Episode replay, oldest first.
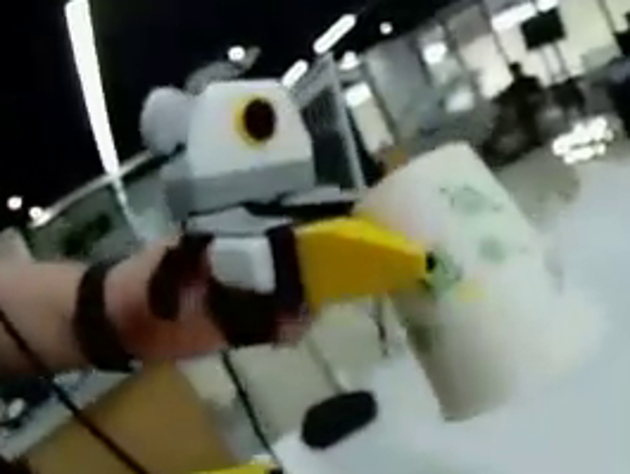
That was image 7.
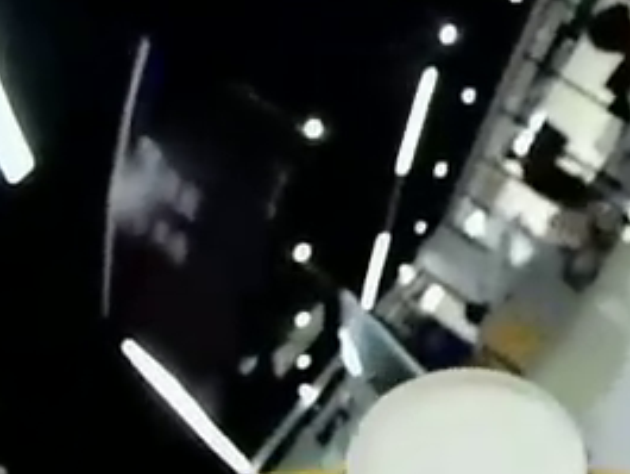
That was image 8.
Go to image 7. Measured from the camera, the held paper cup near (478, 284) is 14.8cm away.
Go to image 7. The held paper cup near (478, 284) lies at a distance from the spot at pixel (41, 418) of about 219.0cm.
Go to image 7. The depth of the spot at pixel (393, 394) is 56.0cm.
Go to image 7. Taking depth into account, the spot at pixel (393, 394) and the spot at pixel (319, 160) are 37.6cm apart.
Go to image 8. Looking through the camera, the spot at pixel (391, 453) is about 10.0cm away.
